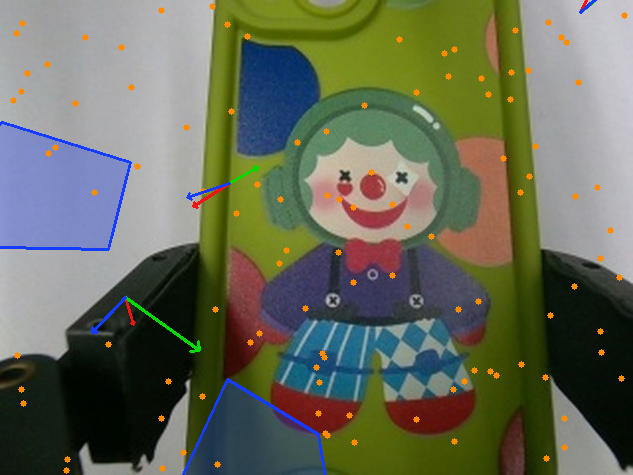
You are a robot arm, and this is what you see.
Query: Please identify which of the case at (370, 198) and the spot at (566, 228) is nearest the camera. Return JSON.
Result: {"estimate": "case at (370, 198)"}
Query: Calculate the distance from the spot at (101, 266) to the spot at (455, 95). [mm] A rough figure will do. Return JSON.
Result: {"estimate_mm": 150}
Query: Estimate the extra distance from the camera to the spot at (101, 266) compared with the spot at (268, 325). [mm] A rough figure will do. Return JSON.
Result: {"estimate_mm": 92}
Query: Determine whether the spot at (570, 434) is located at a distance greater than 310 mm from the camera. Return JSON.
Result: {"estimate": false}
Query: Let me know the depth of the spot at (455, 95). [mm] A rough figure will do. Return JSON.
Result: {"estimate_mm": 90}
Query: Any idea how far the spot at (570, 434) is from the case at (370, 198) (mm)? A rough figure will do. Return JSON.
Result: {"estimate_mm": 148}
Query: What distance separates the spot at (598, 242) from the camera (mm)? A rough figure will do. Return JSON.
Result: {"estimate_mm": 184}
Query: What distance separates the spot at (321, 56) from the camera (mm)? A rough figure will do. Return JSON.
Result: {"estimate_mm": 91}
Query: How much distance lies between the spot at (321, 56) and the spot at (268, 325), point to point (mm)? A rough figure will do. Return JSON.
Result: {"estimate_mm": 57}
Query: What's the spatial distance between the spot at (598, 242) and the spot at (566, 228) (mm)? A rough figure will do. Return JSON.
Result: {"estimate_mm": 15}
